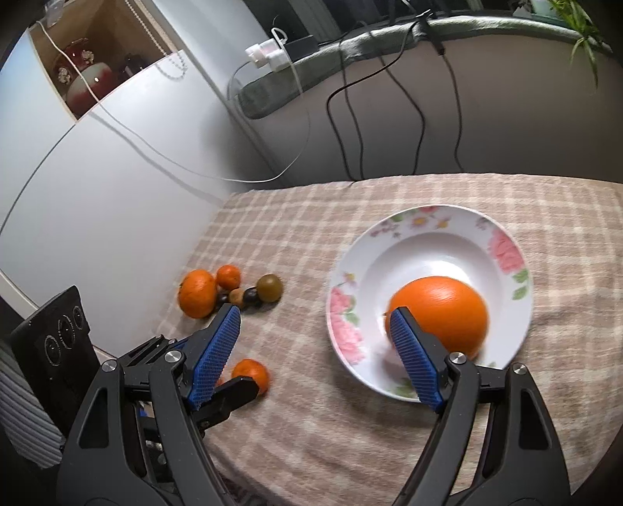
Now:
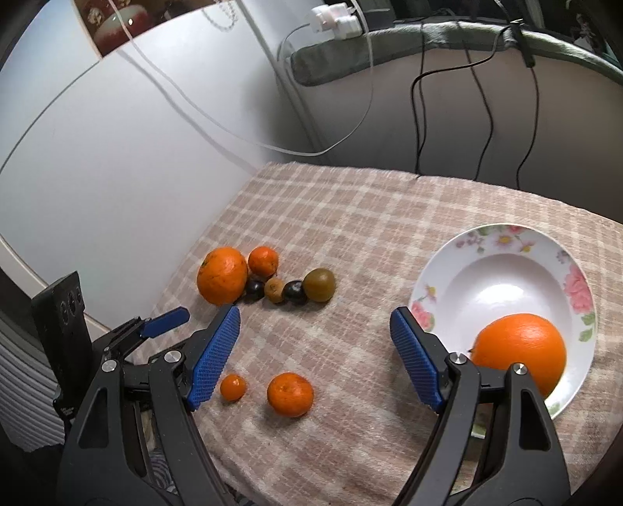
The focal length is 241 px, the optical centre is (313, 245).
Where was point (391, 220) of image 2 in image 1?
[327, 226]
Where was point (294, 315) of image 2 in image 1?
[254, 316]
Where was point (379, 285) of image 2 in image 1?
[317, 280]
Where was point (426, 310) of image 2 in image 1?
[345, 293]
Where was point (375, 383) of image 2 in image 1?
[316, 362]
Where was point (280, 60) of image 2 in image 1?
[230, 98]
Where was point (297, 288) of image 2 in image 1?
[253, 294]
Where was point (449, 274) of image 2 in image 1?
[367, 261]
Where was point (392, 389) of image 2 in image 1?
[330, 365]
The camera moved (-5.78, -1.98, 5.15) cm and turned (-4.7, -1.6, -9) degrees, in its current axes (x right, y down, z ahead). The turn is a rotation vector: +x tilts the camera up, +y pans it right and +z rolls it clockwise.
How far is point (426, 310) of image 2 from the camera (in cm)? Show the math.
Same point in image 1: (345, 293)
Lens distortion: too large to triangulate
Depth by eye: about 16.9 cm
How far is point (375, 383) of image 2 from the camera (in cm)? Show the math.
Same point in image 1: (316, 362)
Lens distortion: too large to triangulate
Depth by eye: about 16.9 cm
